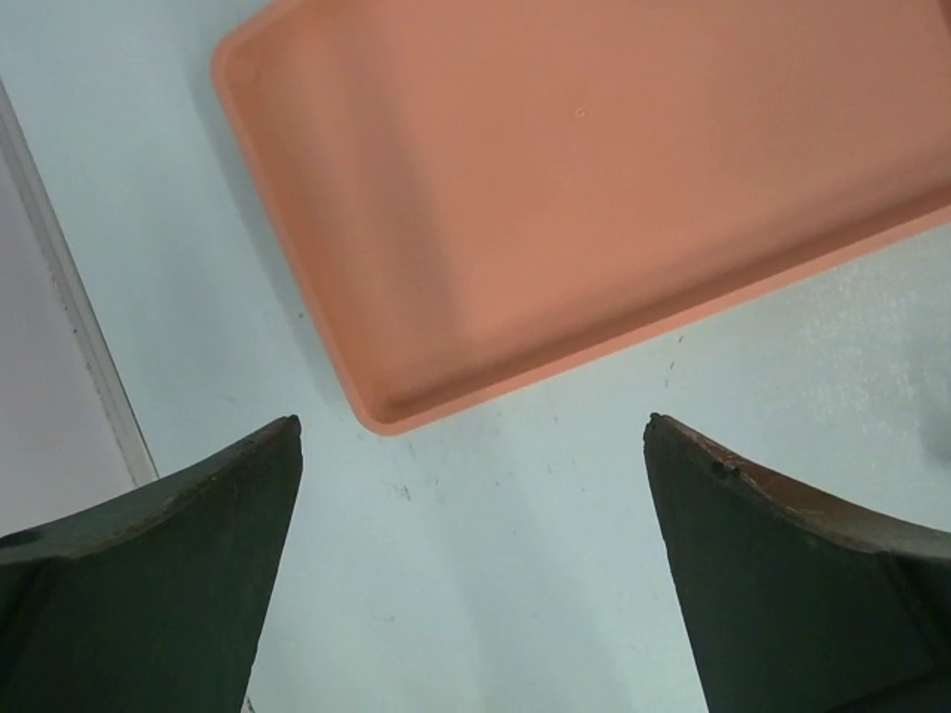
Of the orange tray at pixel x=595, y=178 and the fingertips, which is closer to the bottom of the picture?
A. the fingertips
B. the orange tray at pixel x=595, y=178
A.

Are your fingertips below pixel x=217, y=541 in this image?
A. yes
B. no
B.

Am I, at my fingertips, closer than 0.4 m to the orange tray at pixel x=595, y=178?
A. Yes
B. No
A.

